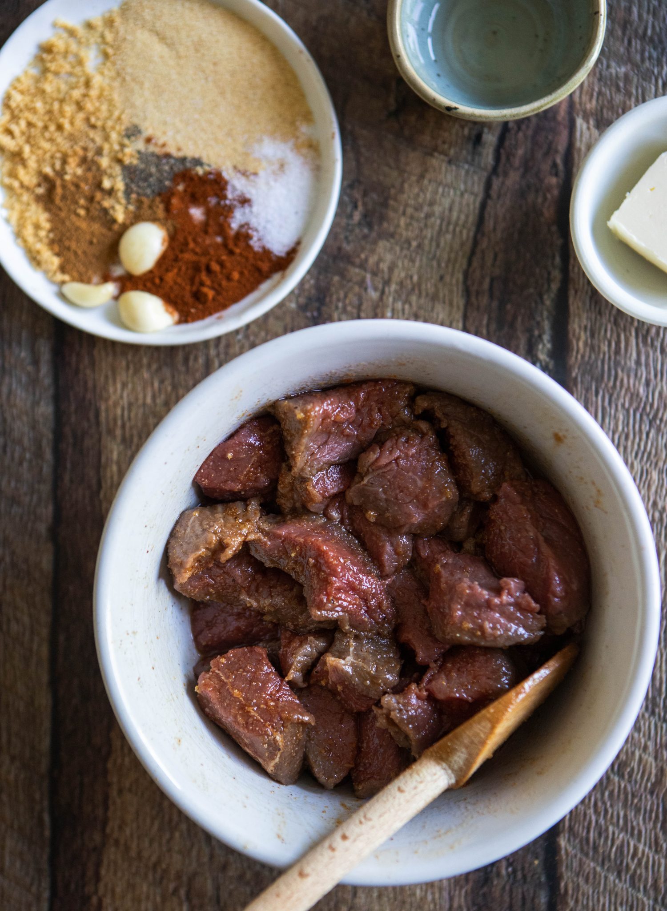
- Determine the physical width of the coarse salt. Measure in millimeters.
- 35 mm or so.
- Determine the physical width of the peeled garlic clove near 145,312. Measure in millimeters.
- 16 mm or so.
- Determine the physical width of the raw beef cube near 541,550. Measure in millimeters.
- 31 mm or so.
- What's your best estimate of how long the peeled garlic clove near 145,312 is? Measure in millimeters.
- Looks like 24 mm.
- How long is the raw beef cube near 541,550, as best you can tell? Measure in millimeters.
- close to 52 mm
- I want to know how far the peeled garlic clove near 145,312 is from the camera. Measure in millimeters.
- Looks like 396 mm.
